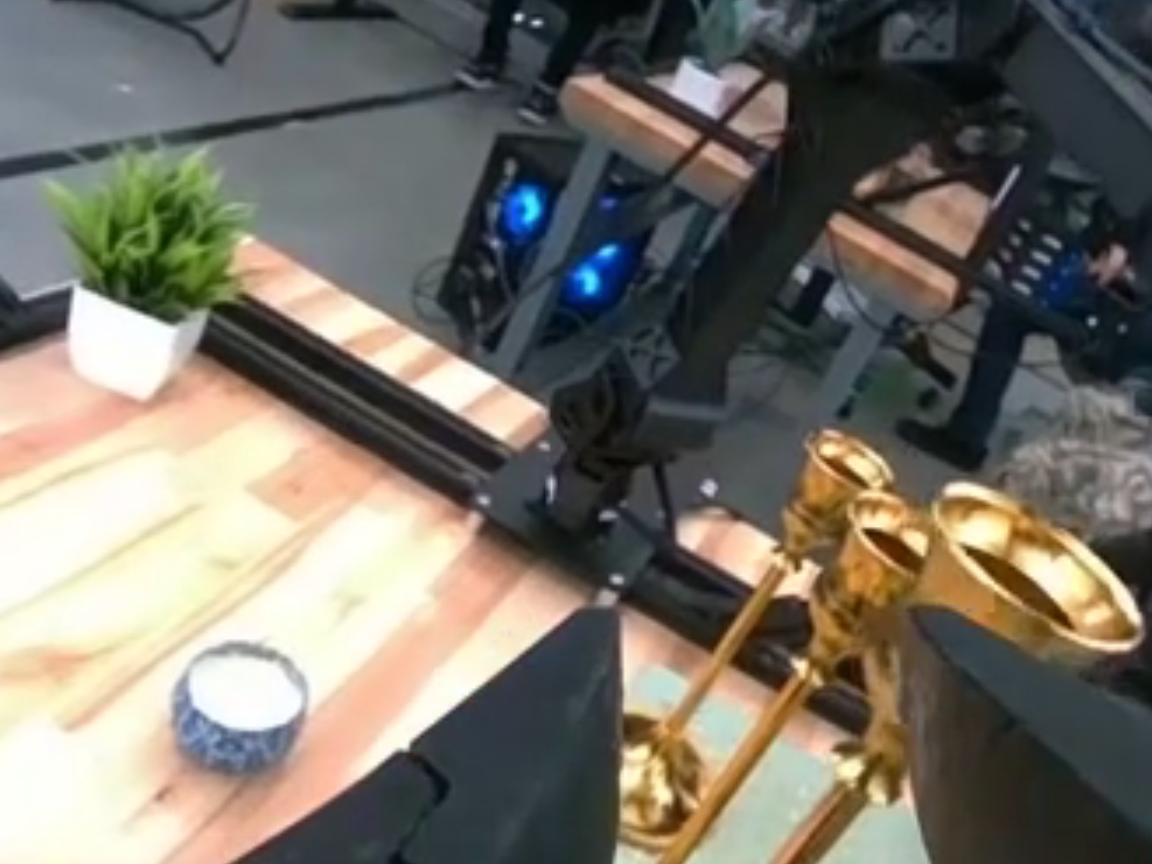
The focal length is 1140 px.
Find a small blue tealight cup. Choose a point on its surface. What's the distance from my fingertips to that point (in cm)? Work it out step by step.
Where the fingertips would meet: at (771, 666), depth ≈ 11.0 cm
Small blue tealight cup: at (243, 687), depth ≈ 56.9 cm
Ahead = object depth − fingertip depth = 56.9 − 11.0 = 45.9 cm
Right of the fingertips ≈ -22.3 cm
Down from the fingertips ≈ 9.1 cm
Distance = √(ahead² + right² + down²) = √(45.9² + (-22.3)² + 9.1²) = 51.8 cm
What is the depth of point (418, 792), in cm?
6.9
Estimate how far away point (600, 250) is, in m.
2.651
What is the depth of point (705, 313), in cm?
70.6
